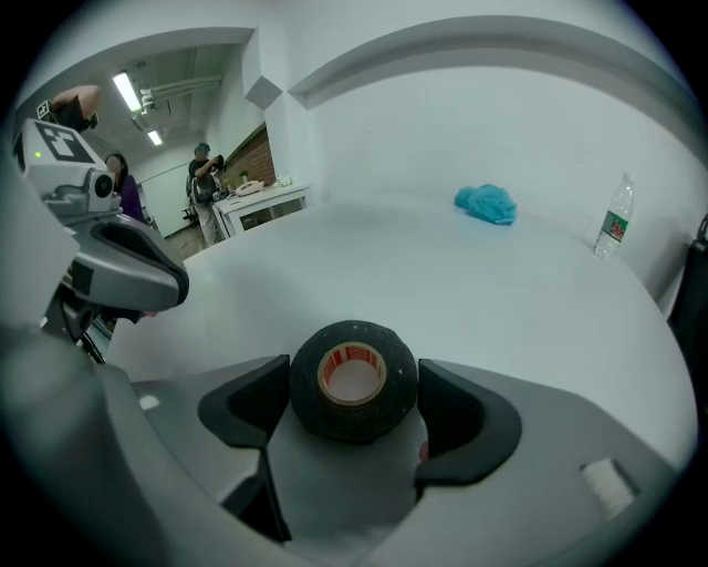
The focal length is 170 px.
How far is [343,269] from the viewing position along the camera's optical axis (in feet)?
0.663

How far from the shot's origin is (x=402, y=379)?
8.7 cm

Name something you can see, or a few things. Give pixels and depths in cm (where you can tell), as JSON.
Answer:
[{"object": "crumpled blue cloth", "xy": [486, 205], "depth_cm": 30.2}, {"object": "water bottle", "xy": [613, 224]}]

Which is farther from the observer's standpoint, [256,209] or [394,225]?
[256,209]

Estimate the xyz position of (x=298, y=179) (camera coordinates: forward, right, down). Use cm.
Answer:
(115.6, -43.7, -77.8)

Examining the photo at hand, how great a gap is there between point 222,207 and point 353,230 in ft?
3.420

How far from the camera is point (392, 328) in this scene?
13.1 centimetres

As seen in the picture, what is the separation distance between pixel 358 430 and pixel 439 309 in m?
0.115

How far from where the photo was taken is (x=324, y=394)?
0.082 m

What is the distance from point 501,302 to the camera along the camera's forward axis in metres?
0.136

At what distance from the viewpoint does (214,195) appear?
5.334 feet

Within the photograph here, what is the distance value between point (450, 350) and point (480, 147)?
0.812 m

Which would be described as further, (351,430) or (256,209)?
(256,209)

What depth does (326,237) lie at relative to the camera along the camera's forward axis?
0.931 ft

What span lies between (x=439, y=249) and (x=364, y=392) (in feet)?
0.680

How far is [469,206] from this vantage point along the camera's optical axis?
0.334 metres

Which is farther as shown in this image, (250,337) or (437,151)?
(437,151)

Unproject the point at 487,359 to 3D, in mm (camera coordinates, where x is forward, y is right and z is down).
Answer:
(98, 98, 59)
